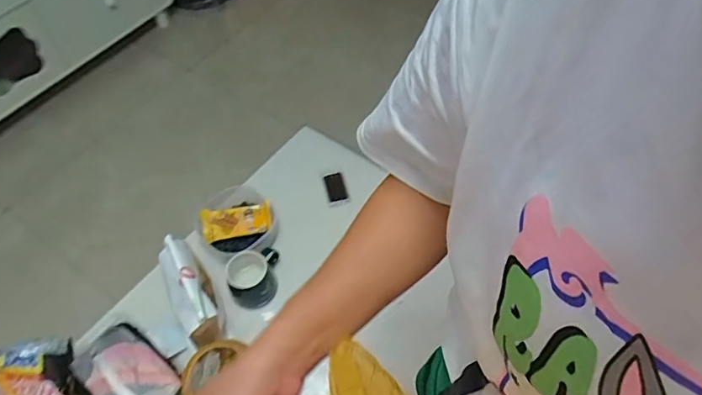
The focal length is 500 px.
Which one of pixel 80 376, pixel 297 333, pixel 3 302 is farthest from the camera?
pixel 3 302

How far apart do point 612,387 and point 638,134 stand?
0.386ft

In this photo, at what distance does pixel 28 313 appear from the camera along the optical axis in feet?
4.794

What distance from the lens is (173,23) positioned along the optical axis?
2098 millimetres

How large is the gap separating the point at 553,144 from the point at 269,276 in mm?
785

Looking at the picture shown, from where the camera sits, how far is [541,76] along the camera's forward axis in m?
0.234

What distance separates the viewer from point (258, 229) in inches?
40.43

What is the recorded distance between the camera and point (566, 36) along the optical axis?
0.725ft

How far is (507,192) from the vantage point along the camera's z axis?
0.878 feet

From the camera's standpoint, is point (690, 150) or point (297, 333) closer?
point (690, 150)

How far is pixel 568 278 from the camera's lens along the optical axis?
23.7 cm

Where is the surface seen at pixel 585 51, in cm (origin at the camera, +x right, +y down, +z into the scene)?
(10.1, -6.3, 21.6)

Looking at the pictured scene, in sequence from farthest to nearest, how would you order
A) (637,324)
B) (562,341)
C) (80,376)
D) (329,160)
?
1. (329,160)
2. (80,376)
3. (562,341)
4. (637,324)

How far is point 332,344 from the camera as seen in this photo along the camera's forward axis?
422 millimetres

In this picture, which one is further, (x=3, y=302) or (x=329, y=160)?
(x=3, y=302)

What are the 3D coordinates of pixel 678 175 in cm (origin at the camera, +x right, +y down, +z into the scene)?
(12.8, -0.9, 19.5)

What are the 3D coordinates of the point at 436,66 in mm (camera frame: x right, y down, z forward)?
(52, -79, 303)

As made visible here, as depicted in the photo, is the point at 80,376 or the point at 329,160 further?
the point at 329,160

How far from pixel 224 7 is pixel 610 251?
6.712 feet

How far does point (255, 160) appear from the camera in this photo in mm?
1746

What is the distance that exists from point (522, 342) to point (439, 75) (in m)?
0.160

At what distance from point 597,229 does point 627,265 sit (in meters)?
0.020

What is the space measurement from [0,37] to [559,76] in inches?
73.14
